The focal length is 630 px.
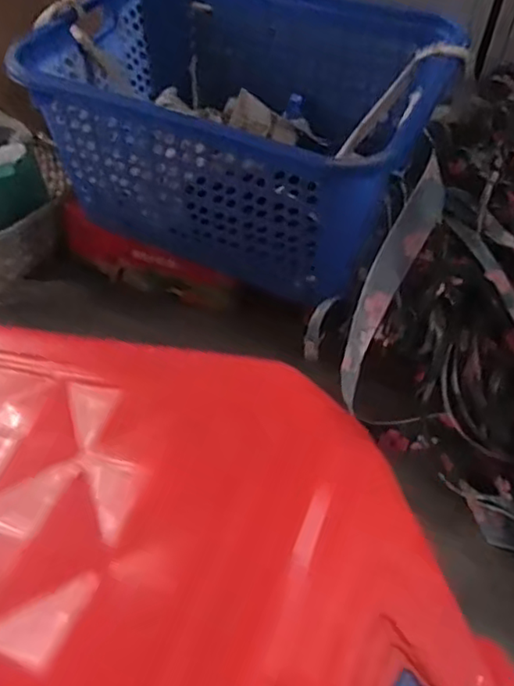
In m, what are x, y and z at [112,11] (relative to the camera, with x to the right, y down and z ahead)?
(-0.266, -0.611, 1.142)

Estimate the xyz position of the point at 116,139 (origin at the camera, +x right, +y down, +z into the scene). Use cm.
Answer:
(-22.1, -32.0, 98.0)

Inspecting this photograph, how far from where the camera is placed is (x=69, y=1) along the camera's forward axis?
1067 mm

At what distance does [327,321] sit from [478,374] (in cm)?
25.9

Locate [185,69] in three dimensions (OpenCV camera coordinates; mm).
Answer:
(-151, -578, 1313)

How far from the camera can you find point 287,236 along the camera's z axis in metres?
0.939

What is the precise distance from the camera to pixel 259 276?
1078mm

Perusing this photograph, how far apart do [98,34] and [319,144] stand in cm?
44.7

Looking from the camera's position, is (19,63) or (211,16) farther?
(211,16)

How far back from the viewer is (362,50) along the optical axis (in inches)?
44.75

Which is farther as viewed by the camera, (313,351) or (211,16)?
(211,16)

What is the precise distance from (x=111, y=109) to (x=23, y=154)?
0.391 meters

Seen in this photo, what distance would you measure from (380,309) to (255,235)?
23.7cm

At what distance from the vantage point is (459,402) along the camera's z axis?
89.1cm

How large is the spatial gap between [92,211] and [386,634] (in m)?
1.038

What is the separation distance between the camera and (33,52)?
0.987m

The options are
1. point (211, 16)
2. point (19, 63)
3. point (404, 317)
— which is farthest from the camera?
point (211, 16)

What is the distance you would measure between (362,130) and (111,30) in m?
0.510

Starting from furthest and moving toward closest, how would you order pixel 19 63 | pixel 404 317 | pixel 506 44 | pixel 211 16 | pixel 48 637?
1. pixel 211 16
2. pixel 506 44
3. pixel 19 63
4. pixel 404 317
5. pixel 48 637

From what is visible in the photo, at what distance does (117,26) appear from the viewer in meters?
1.158

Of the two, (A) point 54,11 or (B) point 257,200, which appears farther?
(A) point 54,11

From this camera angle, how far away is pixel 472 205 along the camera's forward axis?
0.816 metres

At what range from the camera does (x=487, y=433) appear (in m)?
0.905
